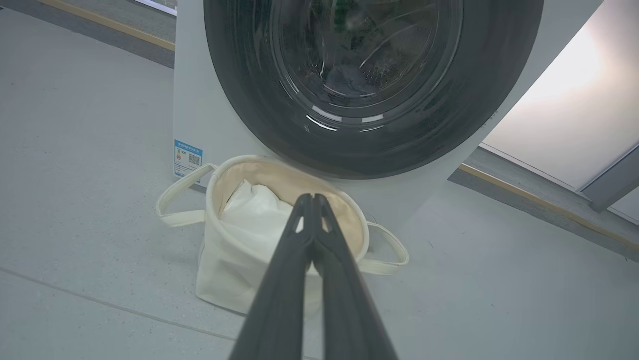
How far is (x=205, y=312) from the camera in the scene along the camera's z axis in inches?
17.22

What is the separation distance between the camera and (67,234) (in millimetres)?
441

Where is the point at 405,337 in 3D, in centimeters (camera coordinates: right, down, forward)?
(20.8, 39.3, 56.9)

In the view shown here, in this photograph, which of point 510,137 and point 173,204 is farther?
point 510,137

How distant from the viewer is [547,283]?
2.764 feet

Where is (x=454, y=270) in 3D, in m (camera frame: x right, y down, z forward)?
(0.434, 0.315, 0.769)

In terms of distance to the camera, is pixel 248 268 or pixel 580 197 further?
pixel 580 197

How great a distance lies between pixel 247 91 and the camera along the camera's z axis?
39.7 cm

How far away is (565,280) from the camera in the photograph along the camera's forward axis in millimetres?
890

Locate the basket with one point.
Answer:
[225,270]

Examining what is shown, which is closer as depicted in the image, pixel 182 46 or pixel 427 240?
pixel 182 46

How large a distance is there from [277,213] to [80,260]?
0.363 m

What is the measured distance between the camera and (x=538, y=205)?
3.765ft

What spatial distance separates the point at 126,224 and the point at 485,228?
1.198 metres

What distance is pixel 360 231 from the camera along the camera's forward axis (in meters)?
0.460

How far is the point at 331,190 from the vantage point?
0.513 metres

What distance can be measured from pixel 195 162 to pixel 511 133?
4.841ft

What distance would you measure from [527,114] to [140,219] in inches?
64.02
